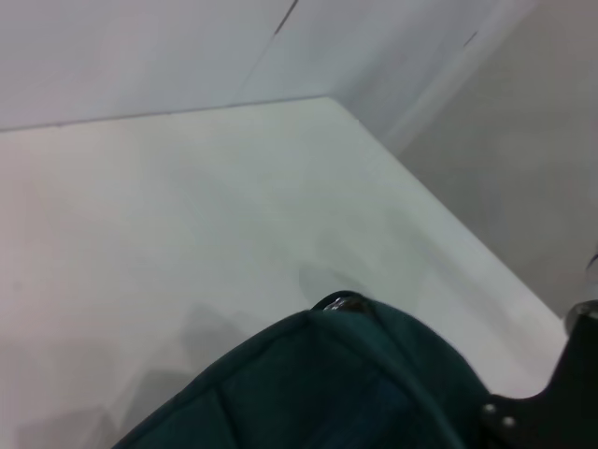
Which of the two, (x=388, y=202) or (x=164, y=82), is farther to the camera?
(x=388, y=202)

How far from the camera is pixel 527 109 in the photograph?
1.41m

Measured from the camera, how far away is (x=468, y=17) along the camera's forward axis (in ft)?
3.34

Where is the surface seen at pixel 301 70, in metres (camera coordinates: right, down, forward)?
(0.010, -0.197, 0.717)

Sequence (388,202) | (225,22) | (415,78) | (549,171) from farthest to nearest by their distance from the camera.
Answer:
(549,171), (415,78), (388,202), (225,22)

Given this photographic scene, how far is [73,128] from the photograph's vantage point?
0.49 m

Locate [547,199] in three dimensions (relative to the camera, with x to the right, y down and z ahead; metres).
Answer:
(0.653, -0.070, 1.479)

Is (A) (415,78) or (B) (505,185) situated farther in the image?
(B) (505,185)

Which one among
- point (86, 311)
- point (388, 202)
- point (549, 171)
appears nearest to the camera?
point (86, 311)

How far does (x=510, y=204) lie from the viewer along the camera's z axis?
1.52 metres

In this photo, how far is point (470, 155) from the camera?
1503 millimetres

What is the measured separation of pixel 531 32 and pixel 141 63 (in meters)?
1.16

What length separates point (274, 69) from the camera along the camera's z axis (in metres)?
0.66

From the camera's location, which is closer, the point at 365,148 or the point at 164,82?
the point at 164,82

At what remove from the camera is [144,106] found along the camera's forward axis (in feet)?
1.78

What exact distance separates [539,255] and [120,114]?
4.375ft

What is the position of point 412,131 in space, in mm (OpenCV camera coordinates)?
(308, -247, 1475)

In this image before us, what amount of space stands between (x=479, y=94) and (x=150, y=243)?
1199 millimetres

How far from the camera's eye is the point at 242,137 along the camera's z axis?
2.117 ft

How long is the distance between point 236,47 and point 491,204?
3.741 feet

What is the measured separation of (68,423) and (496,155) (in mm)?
1359

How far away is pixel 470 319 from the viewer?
2.199 ft

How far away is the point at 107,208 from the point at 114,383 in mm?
152
